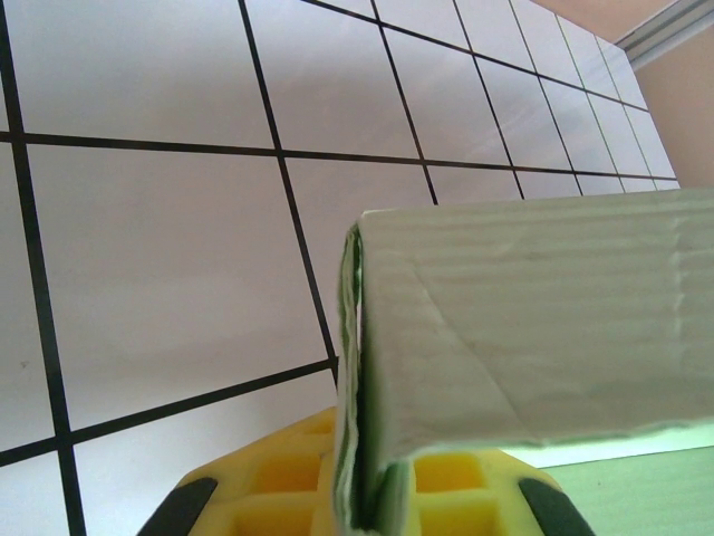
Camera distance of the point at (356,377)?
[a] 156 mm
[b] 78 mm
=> b
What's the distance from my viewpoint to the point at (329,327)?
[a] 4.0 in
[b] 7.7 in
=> b
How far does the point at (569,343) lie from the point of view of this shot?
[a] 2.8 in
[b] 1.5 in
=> a
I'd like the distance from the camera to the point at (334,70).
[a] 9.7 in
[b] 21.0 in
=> a
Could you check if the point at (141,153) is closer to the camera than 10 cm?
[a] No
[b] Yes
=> a
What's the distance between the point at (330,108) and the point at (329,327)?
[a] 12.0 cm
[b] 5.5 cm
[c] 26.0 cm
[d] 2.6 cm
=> a
